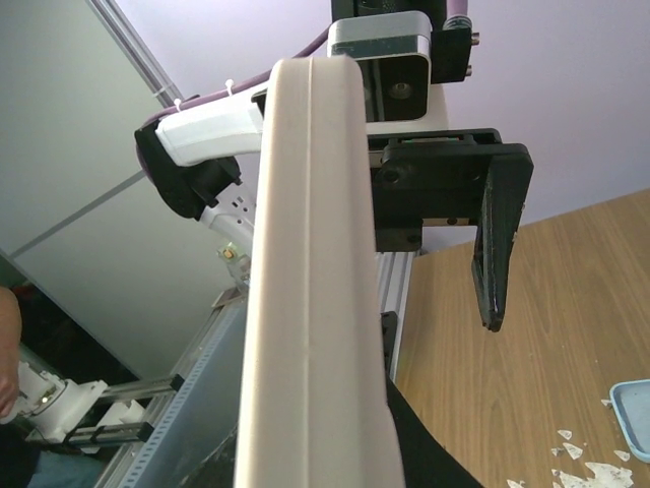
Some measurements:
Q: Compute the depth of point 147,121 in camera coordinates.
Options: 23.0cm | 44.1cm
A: 44.1cm
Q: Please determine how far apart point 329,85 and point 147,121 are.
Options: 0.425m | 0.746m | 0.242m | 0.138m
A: 0.425m
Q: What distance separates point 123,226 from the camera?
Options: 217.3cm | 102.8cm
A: 102.8cm
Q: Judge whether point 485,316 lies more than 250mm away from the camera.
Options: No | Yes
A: No
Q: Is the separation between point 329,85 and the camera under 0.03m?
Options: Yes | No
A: No
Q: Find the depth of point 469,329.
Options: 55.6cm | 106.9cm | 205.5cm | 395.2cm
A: 55.6cm
